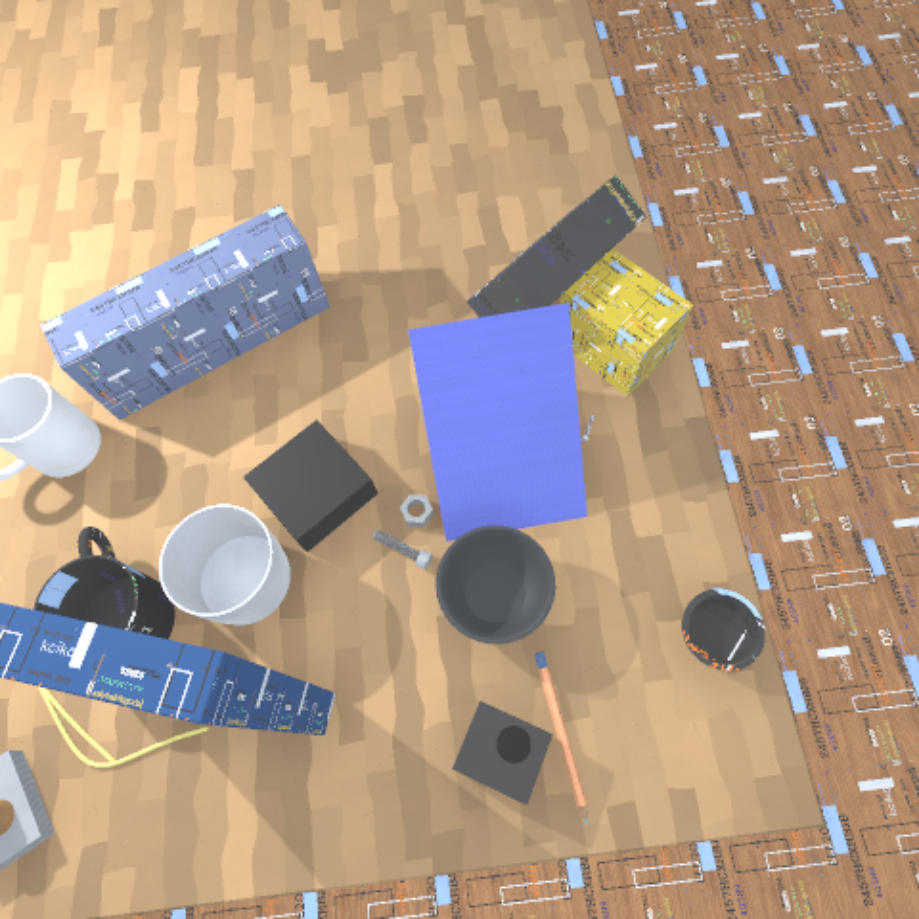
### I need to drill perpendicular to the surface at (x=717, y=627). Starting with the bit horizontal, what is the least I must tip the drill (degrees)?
roughly 90°

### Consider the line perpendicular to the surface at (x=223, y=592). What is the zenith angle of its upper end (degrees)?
roughly 0°

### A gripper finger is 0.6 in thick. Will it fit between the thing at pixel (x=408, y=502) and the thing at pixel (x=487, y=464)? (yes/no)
no

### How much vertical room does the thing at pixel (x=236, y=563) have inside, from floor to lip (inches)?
roughly 2.7 in

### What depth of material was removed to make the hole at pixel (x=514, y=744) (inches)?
roughly 0.9 in

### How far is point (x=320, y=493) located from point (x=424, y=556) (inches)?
roughly 4.2 in

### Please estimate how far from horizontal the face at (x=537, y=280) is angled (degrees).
roughly 29°

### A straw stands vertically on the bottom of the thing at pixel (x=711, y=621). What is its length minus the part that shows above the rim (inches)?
roughly 0.7 in

